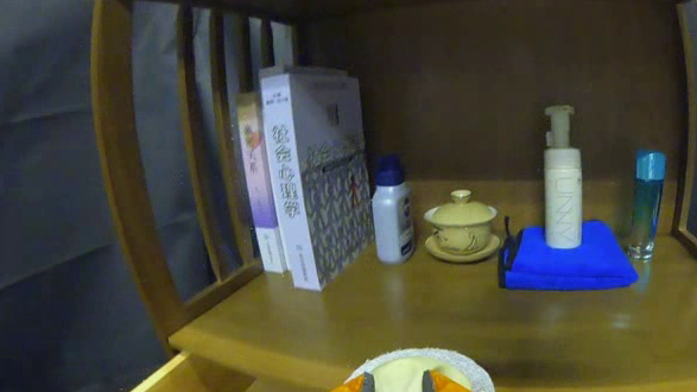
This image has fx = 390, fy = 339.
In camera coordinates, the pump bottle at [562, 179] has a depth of 38.6 cm.
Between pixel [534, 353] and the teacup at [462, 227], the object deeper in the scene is the teacup at [462, 227].
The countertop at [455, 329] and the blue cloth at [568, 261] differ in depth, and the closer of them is the countertop.
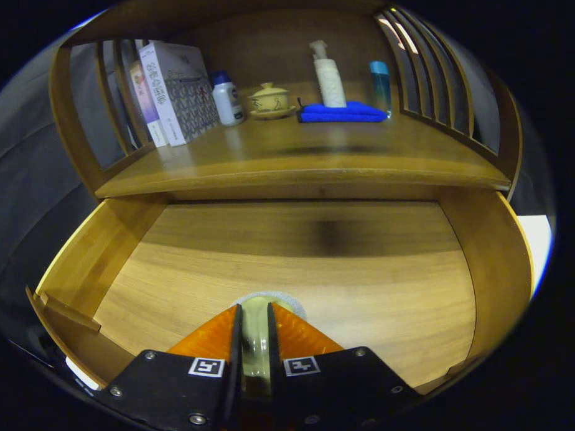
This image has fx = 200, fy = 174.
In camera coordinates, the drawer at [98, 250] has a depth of 18.2 cm.
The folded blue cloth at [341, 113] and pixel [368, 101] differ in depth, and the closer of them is the folded blue cloth at [341, 113].
